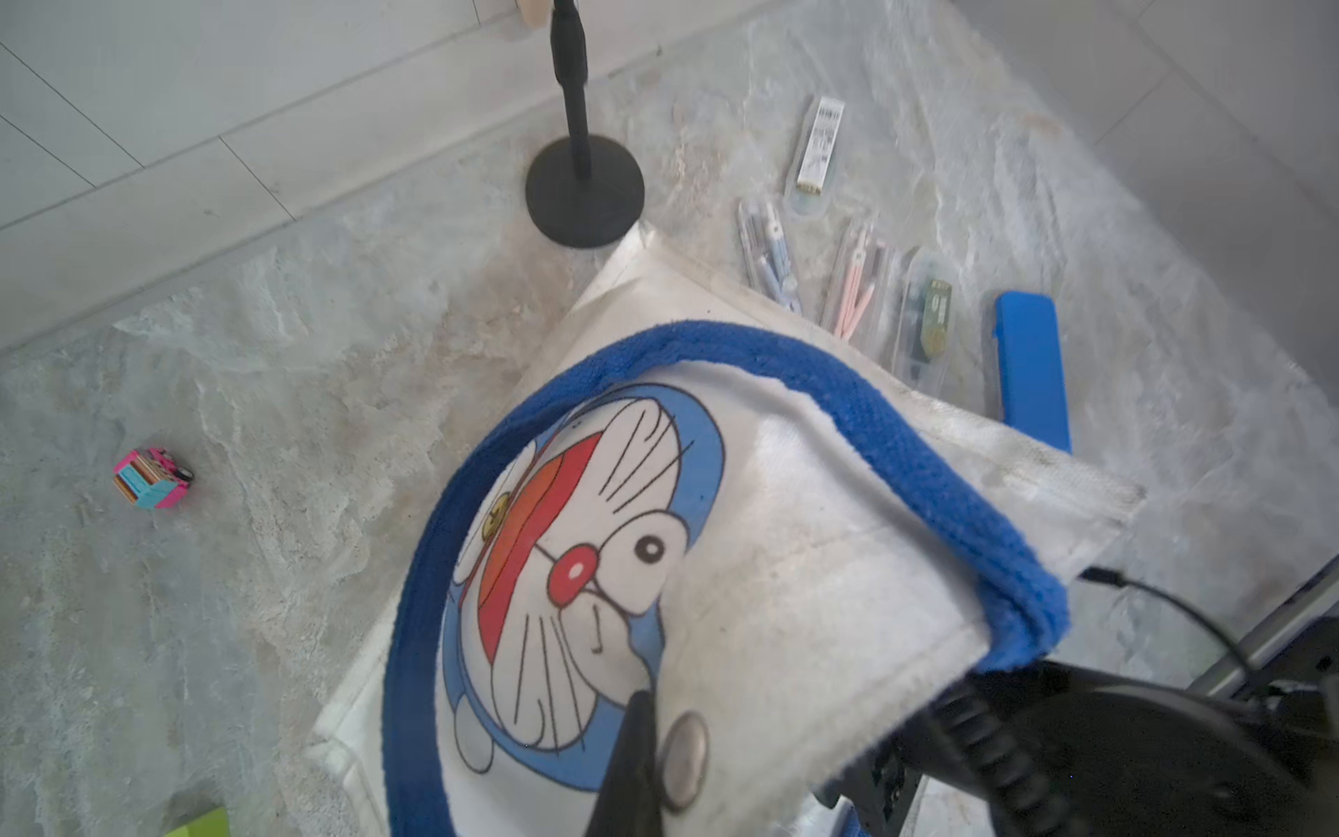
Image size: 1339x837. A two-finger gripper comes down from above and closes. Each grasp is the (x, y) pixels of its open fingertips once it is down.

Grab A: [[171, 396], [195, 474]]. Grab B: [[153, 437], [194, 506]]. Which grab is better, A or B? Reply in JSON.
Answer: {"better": "B", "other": "finger_hits_object"}

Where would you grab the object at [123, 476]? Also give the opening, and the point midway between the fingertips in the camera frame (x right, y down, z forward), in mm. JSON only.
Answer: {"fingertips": [[158, 435], [184, 517]], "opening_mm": 69, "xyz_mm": [-376, 31, 363]}

